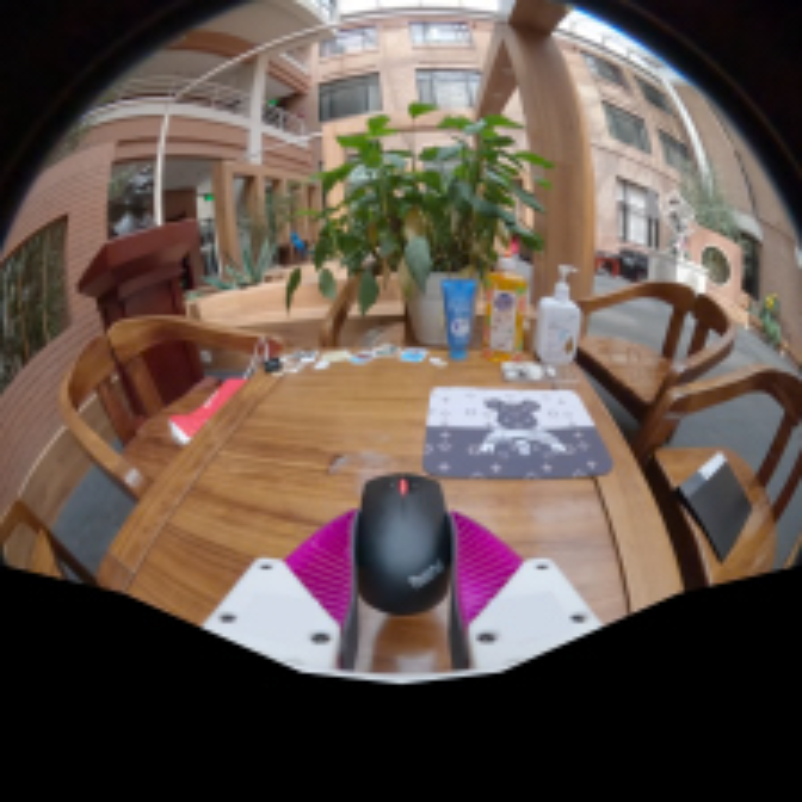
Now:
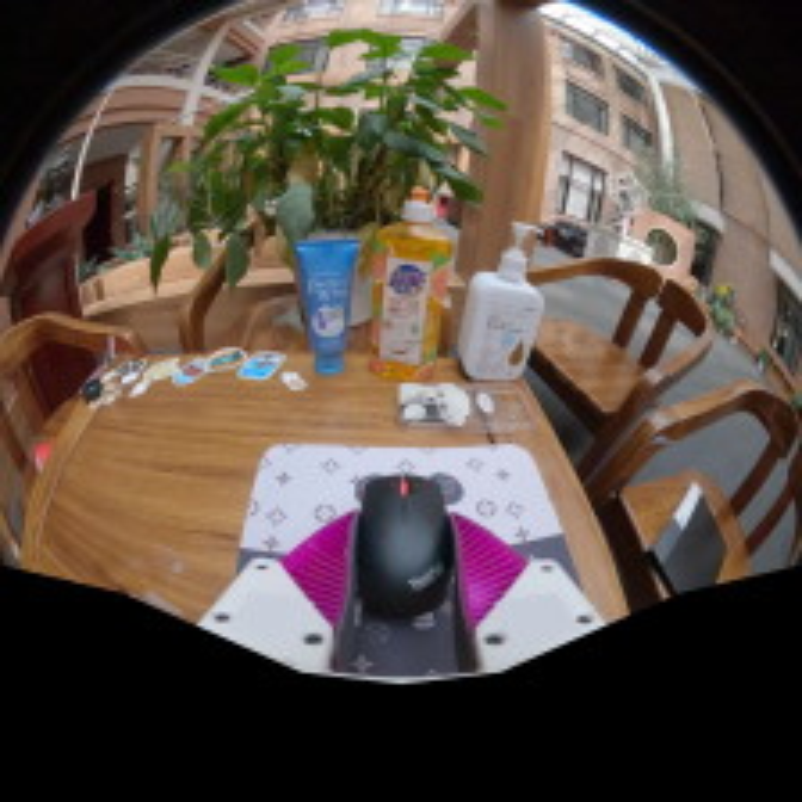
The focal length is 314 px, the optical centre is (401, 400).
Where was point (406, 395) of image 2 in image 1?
[506, 367]
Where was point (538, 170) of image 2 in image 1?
[589, 209]
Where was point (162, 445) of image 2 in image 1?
[358, 389]
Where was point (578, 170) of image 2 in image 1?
[632, 194]
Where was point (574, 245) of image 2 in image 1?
[638, 273]
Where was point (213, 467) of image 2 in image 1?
[400, 396]
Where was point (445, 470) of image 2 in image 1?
[530, 398]
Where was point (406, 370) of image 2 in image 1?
[505, 356]
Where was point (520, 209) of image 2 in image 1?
[579, 246]
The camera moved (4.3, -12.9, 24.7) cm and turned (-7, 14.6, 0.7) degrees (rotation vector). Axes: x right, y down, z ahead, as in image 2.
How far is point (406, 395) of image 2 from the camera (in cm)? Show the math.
In image 1: (506, 367)
Lens distortion: small
With the camera's turn undone = (506, 367) rotated by (7, -14.6, -0.7) degrees = (423, 329)
Shift in y = 329 - 395 = -66 px
Pixels from centre = 329 - 400 = -71 px
Depth = (focal length × move down - pixels from centre × move ahead) / shift = (314 × (-12.9) - (-71) × 24.7) / (-66) = (-4050.6 - (-1753.7)) / (-66) = -2296.9 / (-66) = 34.8 cm
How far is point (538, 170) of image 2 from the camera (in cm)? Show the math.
In image 1: (589, 209)
Lens distortion: too large to triangulate
Depth ≈ 101.1 cm
